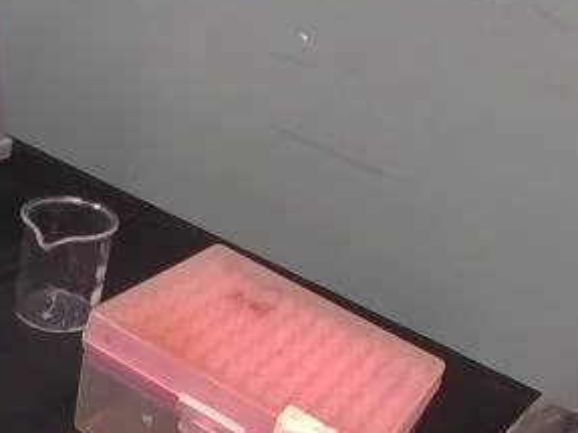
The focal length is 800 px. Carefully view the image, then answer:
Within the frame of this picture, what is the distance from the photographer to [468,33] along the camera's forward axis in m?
0.628

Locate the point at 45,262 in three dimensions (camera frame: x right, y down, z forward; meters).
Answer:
(-0.099, 0.019, 0.344)

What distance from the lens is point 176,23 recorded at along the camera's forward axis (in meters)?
0.751

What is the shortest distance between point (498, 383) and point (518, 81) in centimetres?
30.0

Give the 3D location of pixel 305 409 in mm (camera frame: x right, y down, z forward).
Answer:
(6, 67, 275)

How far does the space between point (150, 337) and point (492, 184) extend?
1.422 ft

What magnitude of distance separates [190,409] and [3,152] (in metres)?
0.267

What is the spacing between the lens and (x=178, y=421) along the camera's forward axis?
0.929 ft

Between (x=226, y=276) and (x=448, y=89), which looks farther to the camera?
(x=448, y=89)

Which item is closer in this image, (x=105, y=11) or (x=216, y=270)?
(x=216, y=270)

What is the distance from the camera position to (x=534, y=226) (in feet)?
2.126

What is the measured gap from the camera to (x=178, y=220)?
1.567 feet

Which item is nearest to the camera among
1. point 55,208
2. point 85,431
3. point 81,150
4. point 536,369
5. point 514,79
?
point 85,431

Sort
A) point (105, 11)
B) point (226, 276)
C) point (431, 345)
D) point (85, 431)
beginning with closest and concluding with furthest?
point (85, 431) → point (226, 276) → point (431, 345) → point (105, 11)

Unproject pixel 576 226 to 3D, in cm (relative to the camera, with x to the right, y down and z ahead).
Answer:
(23.8, 0.8, 63.1)

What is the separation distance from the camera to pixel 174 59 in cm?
76.3

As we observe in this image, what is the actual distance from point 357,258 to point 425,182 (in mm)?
104

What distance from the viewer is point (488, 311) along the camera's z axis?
69.1 centimetres

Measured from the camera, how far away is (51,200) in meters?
0.370

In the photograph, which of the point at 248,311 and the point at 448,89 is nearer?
the point at 248,311

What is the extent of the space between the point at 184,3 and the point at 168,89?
83mm

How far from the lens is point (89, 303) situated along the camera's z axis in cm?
36.3

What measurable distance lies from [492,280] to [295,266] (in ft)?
0.639
